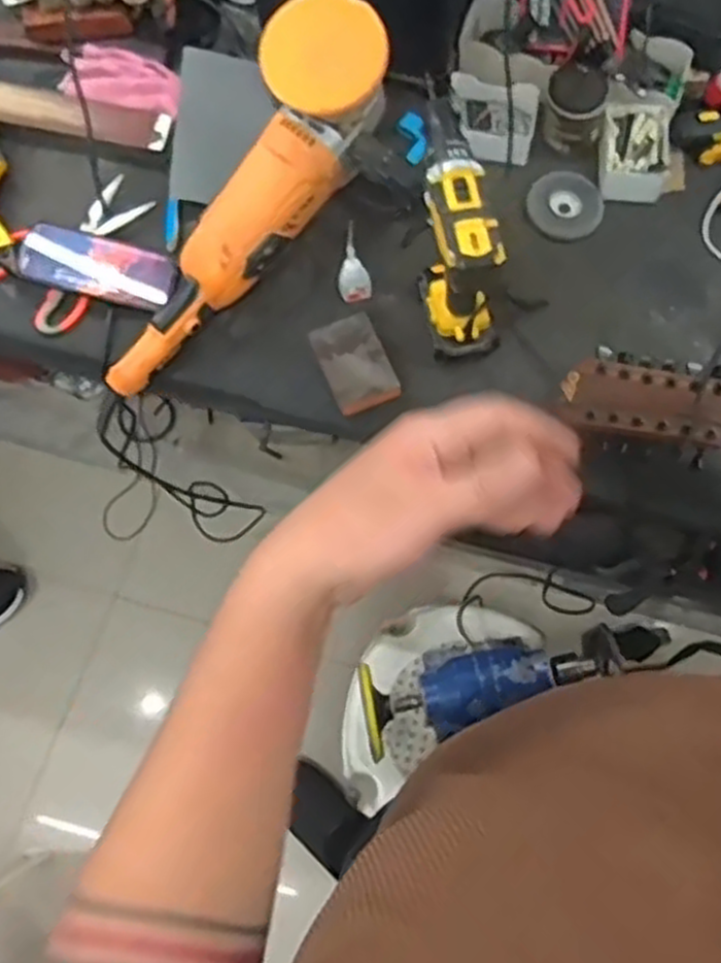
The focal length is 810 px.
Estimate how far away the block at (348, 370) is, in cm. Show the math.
Edge pixels: (334, 321), (373, 408)
Actual size parallel to the image plane ≈ 10.5 cm
Apparent size = √((373 − 334)² + (408 − 321)²) = 95 px
Depth = focal length × actual size ÷ apparent size = 810 × 10.5 ÷ 95 = 89.5 cm
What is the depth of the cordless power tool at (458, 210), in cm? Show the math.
Edge pixels: (447, 98), (442, 357)
Actual size parallel to the image plane ≈ 26.9 cm
Apparent size = √((447 − 442)² + (357 − 98)²) = 259 px
Depth = focal length × actual size ÷ apparent size = 810 × 26.9 ÷ 259 = 84.1 cm
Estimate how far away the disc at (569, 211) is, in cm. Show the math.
Edge pixels: (525, 206), (604, 206)
Actual size parallel to the image plane ≈ 9.5 cm
Apparent size = 604 − 525 = 79 px
Depth = focal length × actual size ÷ apparent size = 810 × 9.5 ÷ 79 = 97.4 cm
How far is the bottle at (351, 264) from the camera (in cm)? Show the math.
Edge pixels: (347, 225), (371, 297)
Actual size parallel to the image plane ≈ 8.4 cm
Apparent size = √((371 − 347)² + (297 − 225)²) = 76 px
Depth = focal length × actual size ÷ apparent size = 810 × 8.4 ÷ 76 = 89.5 cm
